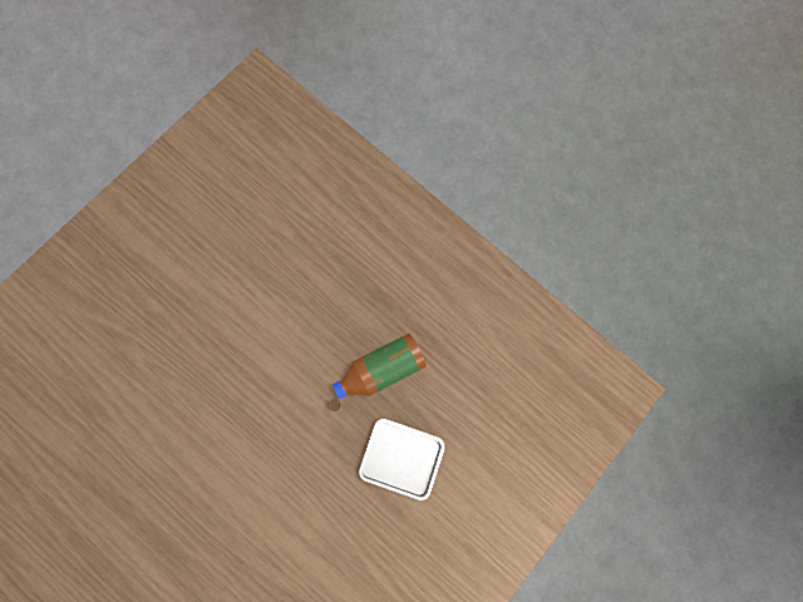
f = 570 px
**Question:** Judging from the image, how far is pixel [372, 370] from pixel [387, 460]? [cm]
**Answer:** 17.2 centimetres

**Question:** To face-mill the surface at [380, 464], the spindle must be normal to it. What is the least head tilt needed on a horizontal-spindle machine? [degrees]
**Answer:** 90°

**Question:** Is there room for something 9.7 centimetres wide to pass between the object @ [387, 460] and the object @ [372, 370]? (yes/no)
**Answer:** no

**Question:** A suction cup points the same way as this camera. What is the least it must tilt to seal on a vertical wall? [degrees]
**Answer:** 78°

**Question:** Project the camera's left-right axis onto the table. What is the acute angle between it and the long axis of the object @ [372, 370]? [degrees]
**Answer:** 27°

